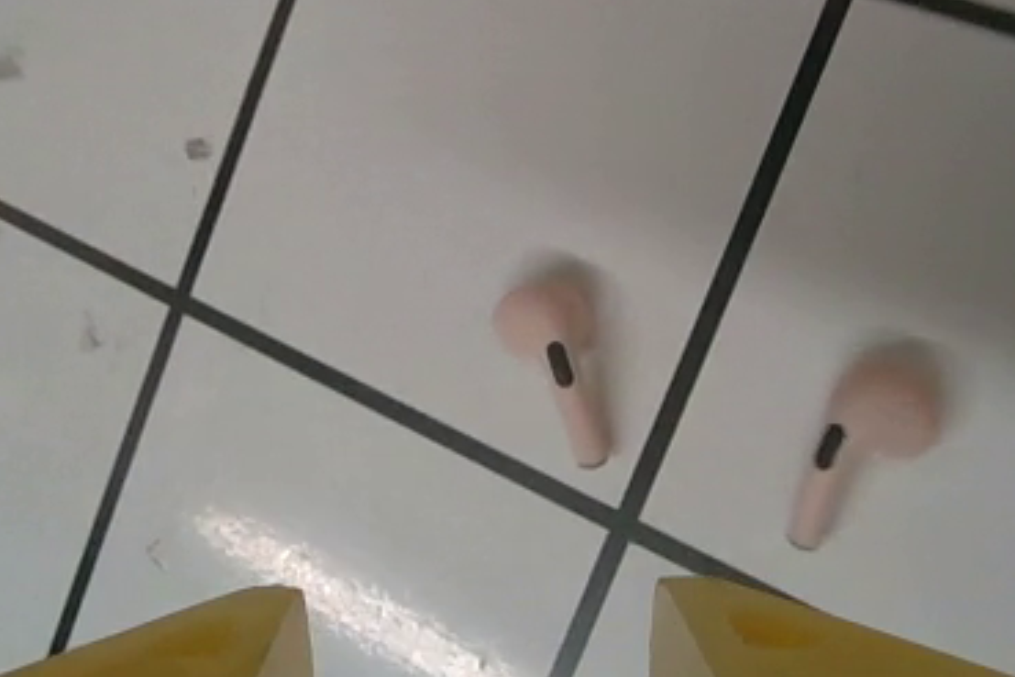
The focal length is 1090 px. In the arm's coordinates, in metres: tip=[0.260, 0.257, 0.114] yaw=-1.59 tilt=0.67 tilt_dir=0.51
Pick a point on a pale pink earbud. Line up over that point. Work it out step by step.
Pale pink earbud: at (546, 320)
Where the gripper would land: (689, 491)
Error right in the picture ≈ -0.023 m
Error up in the picture ≈ 0.029 m
Picture right, in the arm's axes = (cos(yaw), sin(yaw)) = (cos(-1.59), sin(-1.59)) = (-0.019, -1.000)
Picture up, in the arm's axes = (-sin(yaw), cos(yaw)) = (1.000, -0.019)
Move = error right × picture right + error up × picture up = -0.023 × (-0.019, -1.000) + 0.029 × (1.000, -0.019) = (0.029, 0.022) m
New position = tip + move = (0.260, 0.257) + (0.029, 0.022) = (0.289, 0.279) m
Length of the move = √(0.029² + 0.022²) = 0.036 m
Already lined up (within 0.02 m)? 0.036 ≥ 0.02, so no
